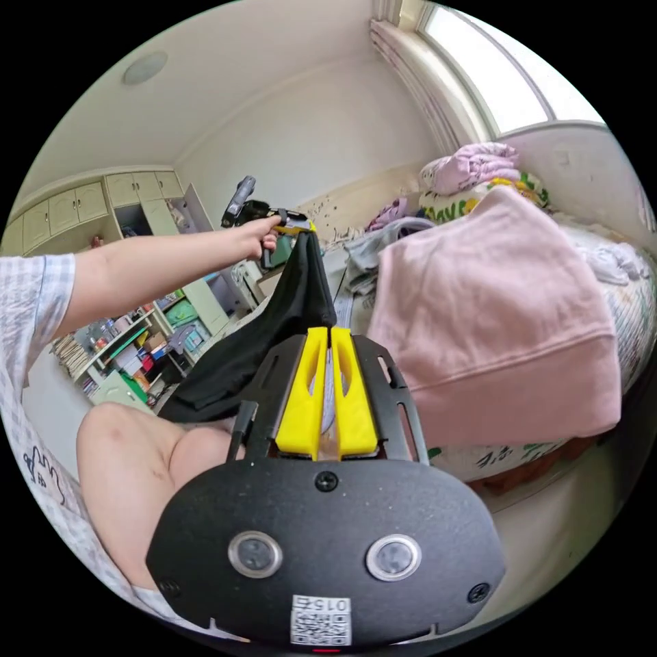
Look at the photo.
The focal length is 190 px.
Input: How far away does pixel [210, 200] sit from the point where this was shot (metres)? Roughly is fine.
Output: 2.41 m
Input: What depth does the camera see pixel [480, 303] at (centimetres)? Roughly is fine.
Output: 18 cm
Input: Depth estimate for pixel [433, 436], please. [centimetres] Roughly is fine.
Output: 20 cm
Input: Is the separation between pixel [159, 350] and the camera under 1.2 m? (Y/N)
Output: N
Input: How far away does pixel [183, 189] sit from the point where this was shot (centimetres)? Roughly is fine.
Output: 229 cm
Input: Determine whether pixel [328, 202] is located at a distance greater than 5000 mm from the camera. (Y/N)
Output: N
